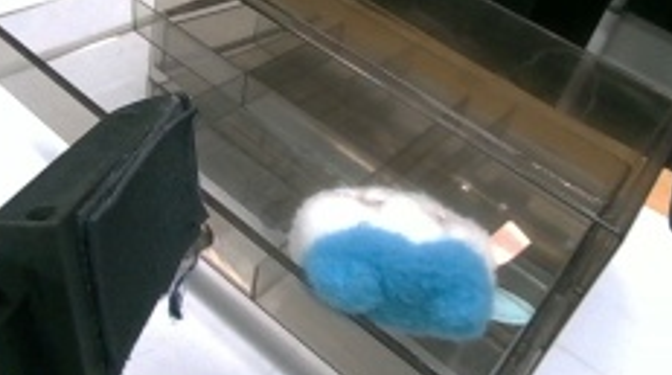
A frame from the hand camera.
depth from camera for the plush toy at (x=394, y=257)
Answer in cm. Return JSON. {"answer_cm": 17.0}
